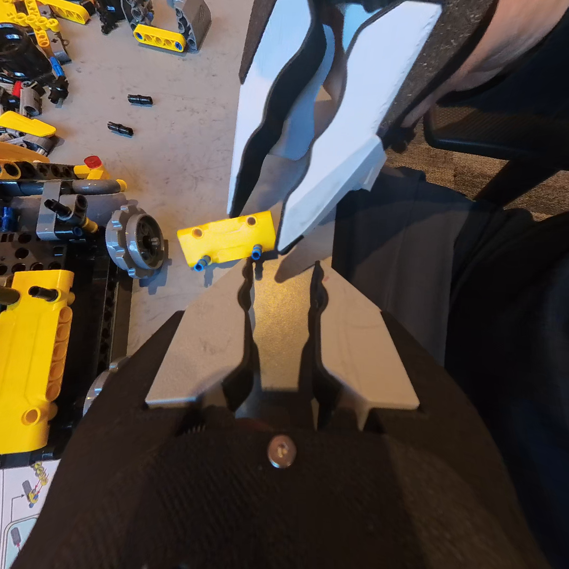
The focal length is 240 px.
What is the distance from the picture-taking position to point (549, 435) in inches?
5.48

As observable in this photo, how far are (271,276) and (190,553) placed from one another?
0.412ft

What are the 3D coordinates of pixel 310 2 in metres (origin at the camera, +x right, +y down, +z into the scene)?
(0.011, -0.117, 0.099)

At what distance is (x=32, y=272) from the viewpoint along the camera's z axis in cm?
10.7

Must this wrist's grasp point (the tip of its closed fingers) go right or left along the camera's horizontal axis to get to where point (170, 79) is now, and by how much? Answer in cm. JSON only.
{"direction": "left", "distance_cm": 9.0}

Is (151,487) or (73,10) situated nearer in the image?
(151,487)

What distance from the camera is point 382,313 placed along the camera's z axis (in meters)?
0.09

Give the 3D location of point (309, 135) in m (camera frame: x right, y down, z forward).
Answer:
(0.016, -0.097, 0.155)

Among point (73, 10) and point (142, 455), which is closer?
point (142, 455)

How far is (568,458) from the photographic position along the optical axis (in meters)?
0.13

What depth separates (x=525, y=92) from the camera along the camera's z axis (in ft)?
0.53

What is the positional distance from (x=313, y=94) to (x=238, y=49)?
4.92 inches

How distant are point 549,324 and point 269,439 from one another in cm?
19.9

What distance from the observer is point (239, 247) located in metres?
0.14

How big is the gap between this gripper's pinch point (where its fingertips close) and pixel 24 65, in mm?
231

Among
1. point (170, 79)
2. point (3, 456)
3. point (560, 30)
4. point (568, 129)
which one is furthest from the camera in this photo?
point (568, 129)

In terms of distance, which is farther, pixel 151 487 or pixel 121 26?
pixel 121 26

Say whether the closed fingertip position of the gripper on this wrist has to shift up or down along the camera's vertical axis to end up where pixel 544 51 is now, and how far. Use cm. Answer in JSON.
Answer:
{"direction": "up", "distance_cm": 11.8}

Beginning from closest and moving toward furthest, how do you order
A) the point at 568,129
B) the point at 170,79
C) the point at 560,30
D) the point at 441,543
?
the point at 441,543 → the point at 560,30 → the point at 170,79 → the point at 568,129

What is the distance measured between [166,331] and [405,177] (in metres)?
0.31

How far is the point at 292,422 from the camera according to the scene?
0.13 metres

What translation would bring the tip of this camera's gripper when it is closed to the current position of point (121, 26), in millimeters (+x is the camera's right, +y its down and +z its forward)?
(-135, -199, 46)

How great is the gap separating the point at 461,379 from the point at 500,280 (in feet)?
0.29

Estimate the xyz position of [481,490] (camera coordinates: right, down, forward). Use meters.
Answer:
(0.039, 0.041, 0.048)

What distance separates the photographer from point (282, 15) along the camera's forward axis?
4.16 inches

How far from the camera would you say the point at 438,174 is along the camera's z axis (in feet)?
3.26

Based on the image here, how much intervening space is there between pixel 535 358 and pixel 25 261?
11.52 inches
